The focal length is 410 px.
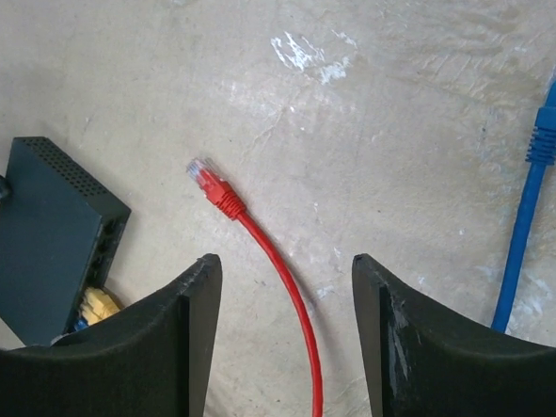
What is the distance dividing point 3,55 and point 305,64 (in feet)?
0.850

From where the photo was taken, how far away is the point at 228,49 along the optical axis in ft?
0.758

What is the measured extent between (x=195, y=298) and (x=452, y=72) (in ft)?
0.492

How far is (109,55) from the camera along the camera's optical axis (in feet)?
0.897

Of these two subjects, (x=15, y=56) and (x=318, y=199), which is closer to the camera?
(x=318, y=199)

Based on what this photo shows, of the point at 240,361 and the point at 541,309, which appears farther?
the point at 240,361

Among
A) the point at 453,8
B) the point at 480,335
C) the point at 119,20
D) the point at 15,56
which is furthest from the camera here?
the point at 15,56

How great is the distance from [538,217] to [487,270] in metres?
0.032

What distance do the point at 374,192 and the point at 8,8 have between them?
12.08 inches

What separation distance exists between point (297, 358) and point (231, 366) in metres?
0.052

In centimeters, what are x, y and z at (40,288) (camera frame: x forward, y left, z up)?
(31.2, 18.0, -6.1)

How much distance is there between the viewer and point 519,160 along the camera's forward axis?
0.173m

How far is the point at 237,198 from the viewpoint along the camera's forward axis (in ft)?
0.792

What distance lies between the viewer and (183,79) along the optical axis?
249 millimetres

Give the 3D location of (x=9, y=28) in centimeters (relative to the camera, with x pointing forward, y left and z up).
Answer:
(31.6, 20.3, 13.6)

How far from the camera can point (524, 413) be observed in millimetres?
46

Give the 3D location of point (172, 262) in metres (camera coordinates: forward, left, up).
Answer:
(0.279, 0.071, -0.036)

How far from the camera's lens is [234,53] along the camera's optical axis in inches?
9.05

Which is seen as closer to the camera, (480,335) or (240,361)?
(480,335)

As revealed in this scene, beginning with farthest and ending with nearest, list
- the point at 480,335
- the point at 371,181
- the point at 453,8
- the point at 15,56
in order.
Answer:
the point at 15,56
the point at 371,181
the point at 453,8
the point at 480,335

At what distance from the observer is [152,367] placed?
0.074m

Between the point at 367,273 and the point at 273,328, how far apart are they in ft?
0.470

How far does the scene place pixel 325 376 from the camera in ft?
0.781
